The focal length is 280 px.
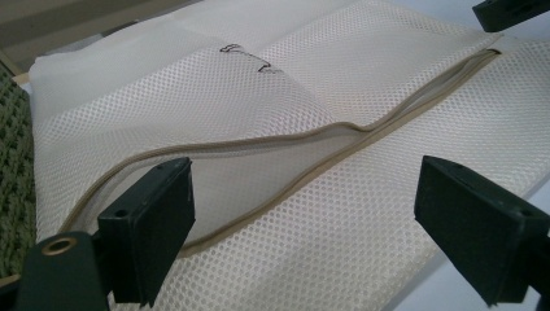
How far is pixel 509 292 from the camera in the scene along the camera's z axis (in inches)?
2.56

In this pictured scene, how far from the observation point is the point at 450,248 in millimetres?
80

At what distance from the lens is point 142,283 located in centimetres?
7.0

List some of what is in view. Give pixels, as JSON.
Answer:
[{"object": "tan zipper", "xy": [271, 139]}]

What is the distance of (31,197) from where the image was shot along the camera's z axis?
19.6 cm

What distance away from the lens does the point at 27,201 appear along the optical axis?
0.188 metres

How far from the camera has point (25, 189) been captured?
19.6cm
